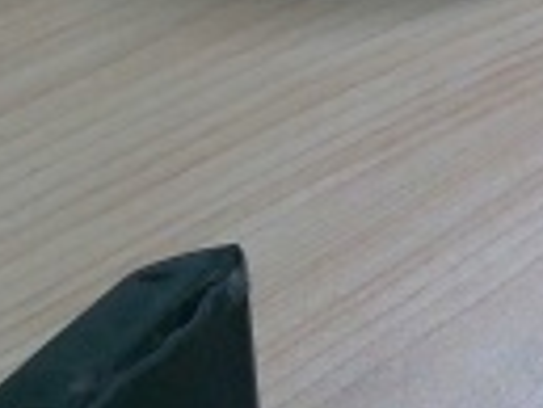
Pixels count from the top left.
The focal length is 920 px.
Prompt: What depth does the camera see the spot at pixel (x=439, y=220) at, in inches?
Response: 7.2 inches from the camera.

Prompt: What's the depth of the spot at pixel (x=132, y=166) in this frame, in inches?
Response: The depth is 8.2 inches.

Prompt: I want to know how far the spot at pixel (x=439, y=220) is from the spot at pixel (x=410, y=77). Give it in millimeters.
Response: I get 48 millimeters.

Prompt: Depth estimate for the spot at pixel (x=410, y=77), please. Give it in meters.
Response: It's about 0.217 meters away.

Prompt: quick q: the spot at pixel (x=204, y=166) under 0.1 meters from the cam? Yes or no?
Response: No

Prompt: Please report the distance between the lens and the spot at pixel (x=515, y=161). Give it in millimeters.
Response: About 192 millimeters from the camera.

